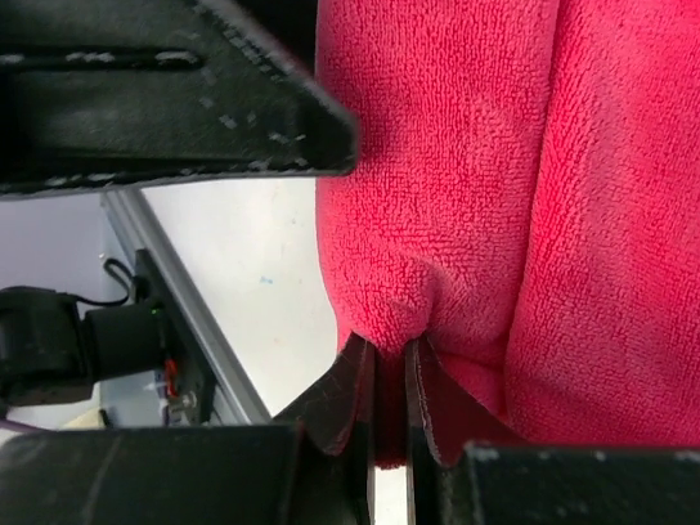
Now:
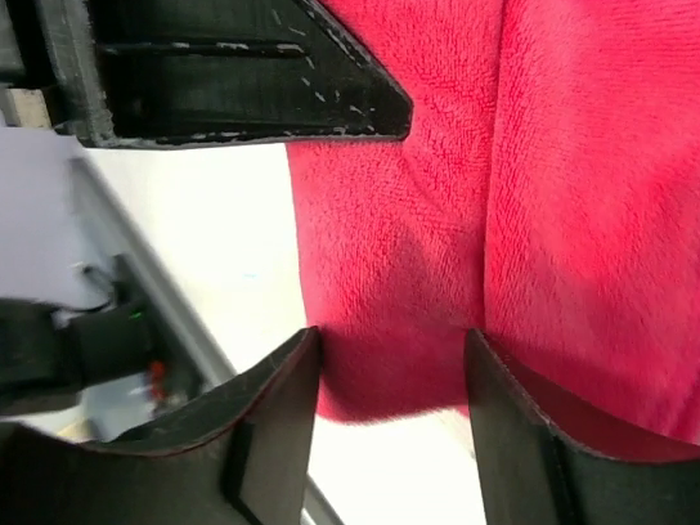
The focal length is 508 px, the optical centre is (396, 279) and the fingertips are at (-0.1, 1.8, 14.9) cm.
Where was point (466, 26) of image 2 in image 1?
[518, 8]
